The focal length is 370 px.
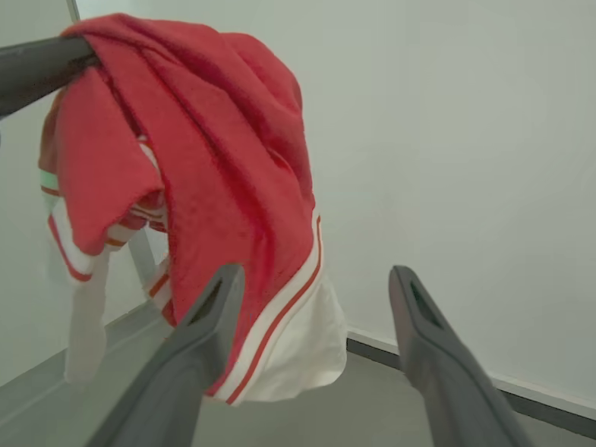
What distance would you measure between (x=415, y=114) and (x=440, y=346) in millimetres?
533

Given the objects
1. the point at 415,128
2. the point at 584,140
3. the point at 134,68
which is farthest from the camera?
the point at 415,128

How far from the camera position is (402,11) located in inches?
20.32

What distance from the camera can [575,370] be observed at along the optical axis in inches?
20.84

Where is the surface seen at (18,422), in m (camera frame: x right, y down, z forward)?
(-0.556, 0.394, 0.719)

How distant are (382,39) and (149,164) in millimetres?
499

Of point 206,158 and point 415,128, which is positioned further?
point 415,128

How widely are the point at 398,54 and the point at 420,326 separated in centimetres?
54.1

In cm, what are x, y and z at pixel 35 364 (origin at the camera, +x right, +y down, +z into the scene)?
(-53.3, 28.6, 74.9)

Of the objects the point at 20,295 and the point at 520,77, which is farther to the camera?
the point at 20,295

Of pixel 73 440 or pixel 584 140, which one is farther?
pixel 73 440

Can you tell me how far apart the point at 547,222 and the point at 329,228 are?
376 mm

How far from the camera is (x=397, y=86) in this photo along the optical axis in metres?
0.56

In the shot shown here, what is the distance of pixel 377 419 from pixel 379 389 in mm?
67

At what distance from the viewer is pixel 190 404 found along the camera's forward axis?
0.07 meters

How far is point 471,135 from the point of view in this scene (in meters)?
0.51

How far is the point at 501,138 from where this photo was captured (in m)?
0.49

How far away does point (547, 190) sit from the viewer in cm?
47.5

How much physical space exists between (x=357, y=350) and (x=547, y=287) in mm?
405

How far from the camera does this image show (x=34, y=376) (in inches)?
29.53

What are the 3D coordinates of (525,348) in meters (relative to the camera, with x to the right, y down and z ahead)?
(0.373, 0.205, 0.570)

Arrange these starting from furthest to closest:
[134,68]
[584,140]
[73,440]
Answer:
[73,440] > [584,140] > [134,68]

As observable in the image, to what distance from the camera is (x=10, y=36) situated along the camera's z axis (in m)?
0.66
